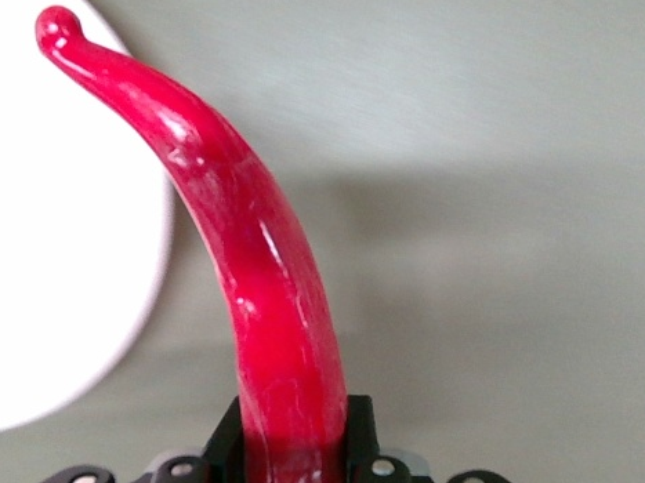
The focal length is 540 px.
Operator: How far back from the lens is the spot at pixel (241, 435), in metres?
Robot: Around 0.139 m.
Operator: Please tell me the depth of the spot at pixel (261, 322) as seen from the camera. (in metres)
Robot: Somewhere near 0.122 m.
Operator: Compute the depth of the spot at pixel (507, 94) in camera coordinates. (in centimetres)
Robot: Depth: 21.1 cm.
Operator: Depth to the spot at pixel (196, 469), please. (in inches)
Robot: About 4.6 in from the camera.
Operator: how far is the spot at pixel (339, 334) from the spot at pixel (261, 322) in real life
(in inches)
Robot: That's roughly 4.5 in.
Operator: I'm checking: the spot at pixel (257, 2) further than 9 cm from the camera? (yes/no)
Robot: yes
